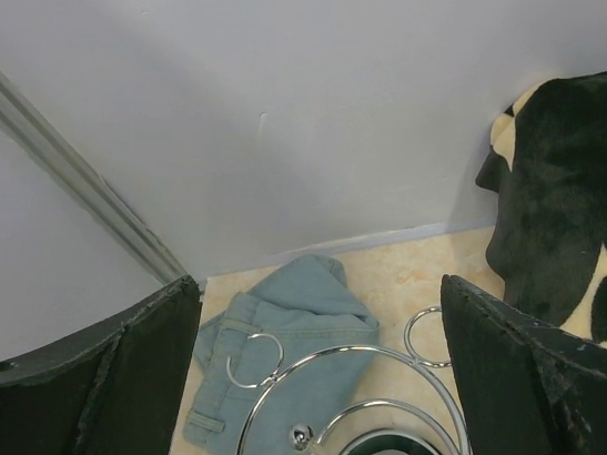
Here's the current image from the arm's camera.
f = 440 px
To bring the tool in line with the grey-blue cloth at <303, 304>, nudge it left.
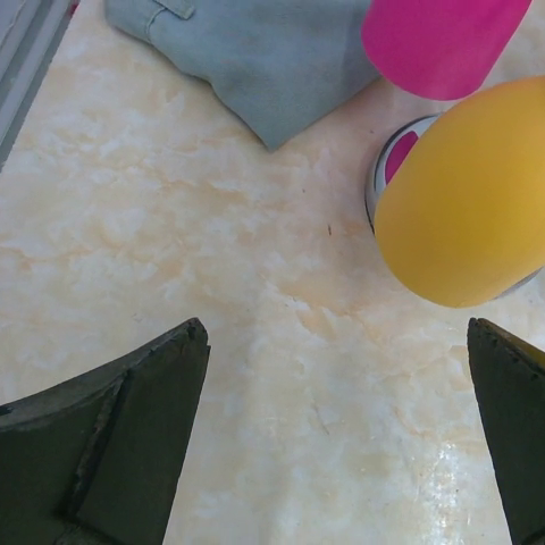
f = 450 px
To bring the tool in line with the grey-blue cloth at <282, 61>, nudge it left.
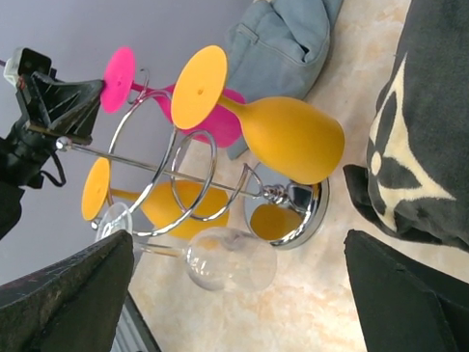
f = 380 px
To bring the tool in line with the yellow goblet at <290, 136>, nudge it right.
